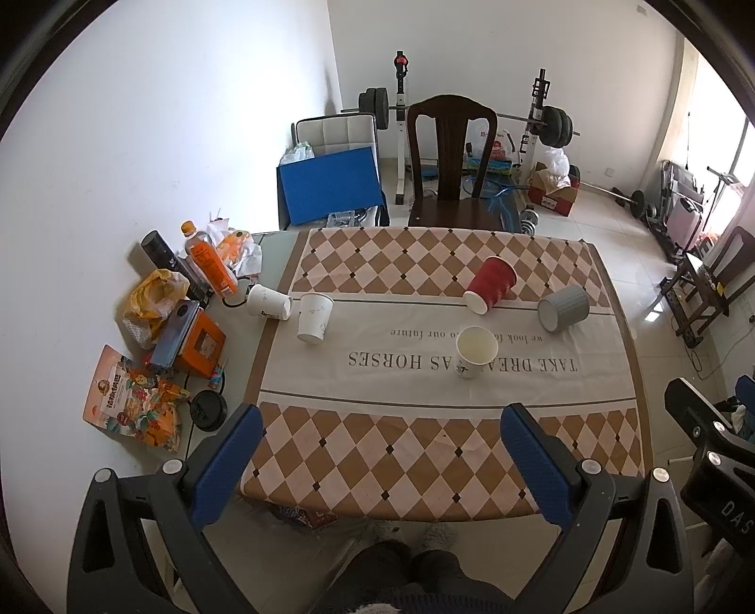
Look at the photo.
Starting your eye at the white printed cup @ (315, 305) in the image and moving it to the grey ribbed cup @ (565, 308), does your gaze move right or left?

Right.

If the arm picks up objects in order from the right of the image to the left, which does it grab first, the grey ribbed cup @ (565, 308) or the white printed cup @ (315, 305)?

The grey ribbed cup.

